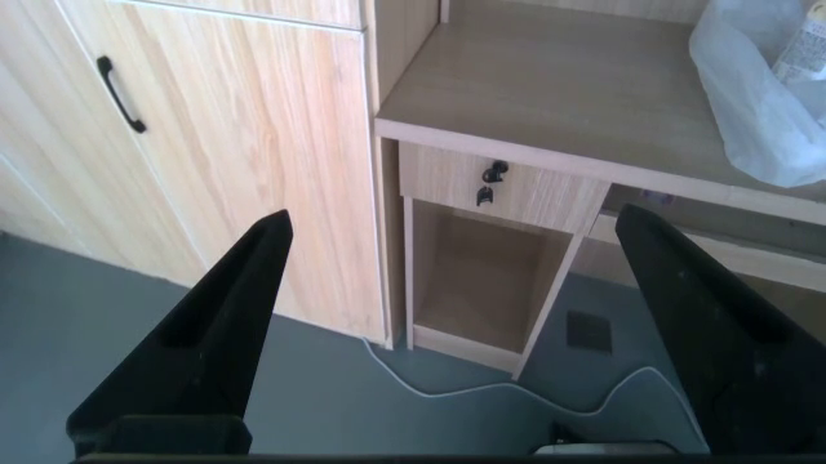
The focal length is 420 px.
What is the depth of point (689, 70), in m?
0.661
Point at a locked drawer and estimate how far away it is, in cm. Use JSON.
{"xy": [523, 193], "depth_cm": 60.2}
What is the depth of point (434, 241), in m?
0.979
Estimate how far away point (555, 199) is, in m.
0.593
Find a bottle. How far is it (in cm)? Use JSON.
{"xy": [798, 66], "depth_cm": 53.0}
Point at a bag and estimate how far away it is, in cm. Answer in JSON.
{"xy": [769, 115], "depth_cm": 47.4}
